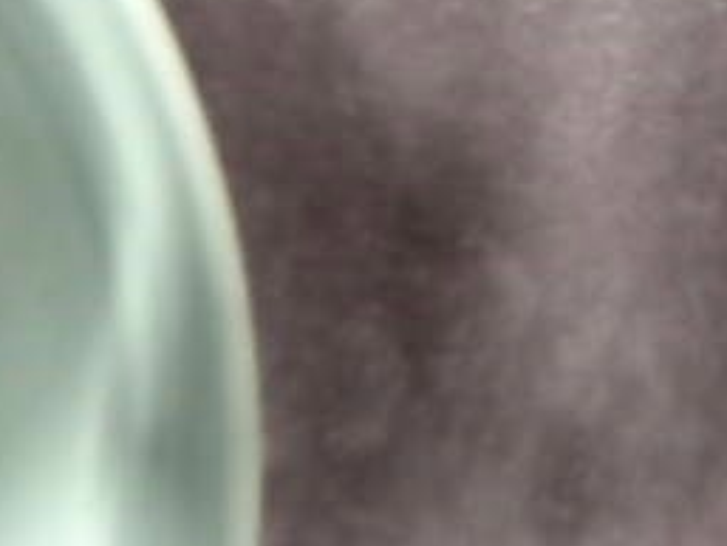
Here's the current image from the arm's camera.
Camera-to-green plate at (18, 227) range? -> 14.8 cm
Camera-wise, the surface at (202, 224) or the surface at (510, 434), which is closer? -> the surface at (202, 224)
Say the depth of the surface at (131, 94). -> 12.9 cm
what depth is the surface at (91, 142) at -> 13.8 cm
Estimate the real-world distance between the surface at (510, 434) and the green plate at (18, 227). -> 6.2 cm
